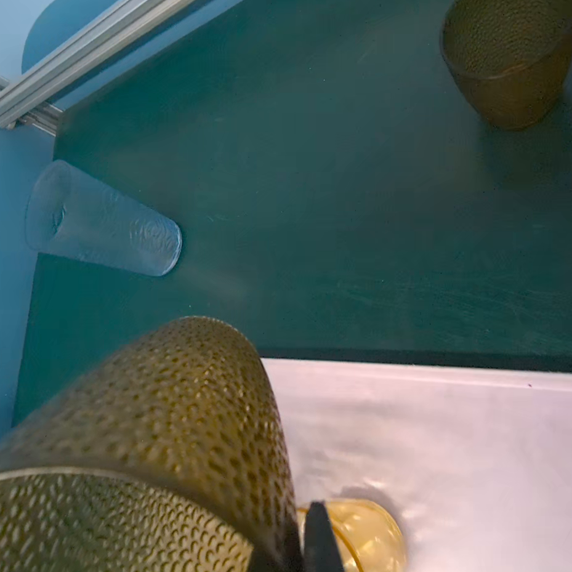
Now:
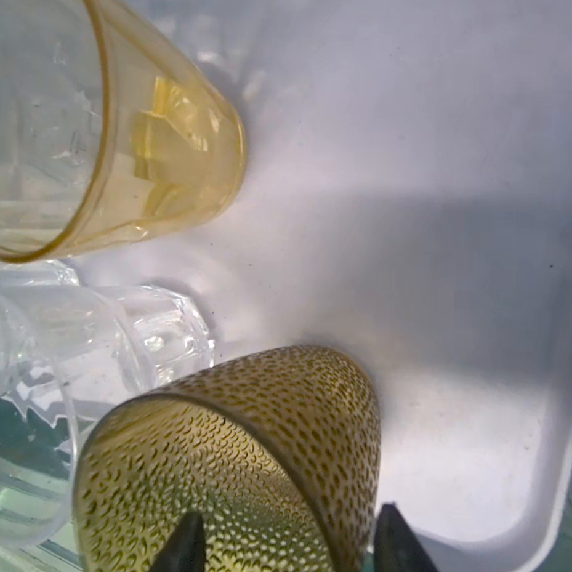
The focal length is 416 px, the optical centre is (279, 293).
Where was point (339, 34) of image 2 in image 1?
[466, 498]
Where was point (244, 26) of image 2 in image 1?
[400, 476]
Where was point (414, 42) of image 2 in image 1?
[518, 516]
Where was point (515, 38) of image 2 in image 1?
out of view
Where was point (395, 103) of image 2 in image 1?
[511, 552]
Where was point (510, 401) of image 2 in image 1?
out of view
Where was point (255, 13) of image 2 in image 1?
[408, 470]
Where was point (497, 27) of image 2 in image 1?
[571, 521]
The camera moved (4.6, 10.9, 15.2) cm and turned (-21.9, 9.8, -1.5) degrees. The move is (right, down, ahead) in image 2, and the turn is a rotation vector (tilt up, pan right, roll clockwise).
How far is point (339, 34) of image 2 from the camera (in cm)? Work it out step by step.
Match in image 1: (466, 498)
Lens distortion: small, but non-square pixels can throw off triangulation
Depth ≈ 16.3 cm
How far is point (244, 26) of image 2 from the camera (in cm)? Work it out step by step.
Match in image 1: (400, 476)
Lens distortion: small, but non-square pixels can throw off triangulation
Depth ≈ 17.9 cm
